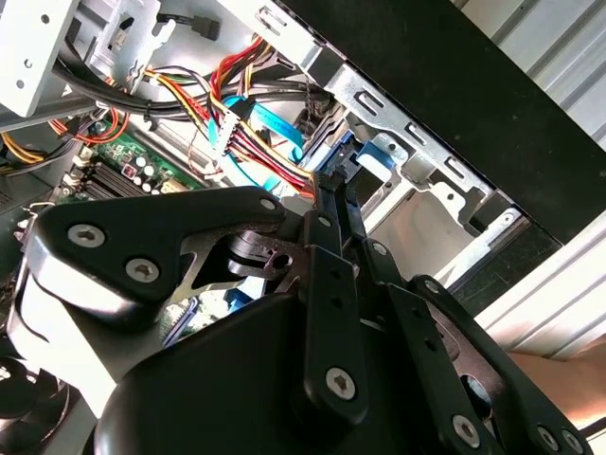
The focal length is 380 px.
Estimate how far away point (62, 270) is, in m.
0.066
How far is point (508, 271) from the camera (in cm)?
16.6
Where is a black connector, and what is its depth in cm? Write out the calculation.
Position in the image: (206, 27)
Endpoints: (192, 21), (218, 32)
Size in pixels = sqrt((218 - 192)^2 + (32 - 21)^2) = 28 px
Physical size ≈ 2.0 cm
Depth = focal length * physical size / size in pixels = 380 * 2.0 / 28 = 27.1 cm
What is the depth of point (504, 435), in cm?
8.5
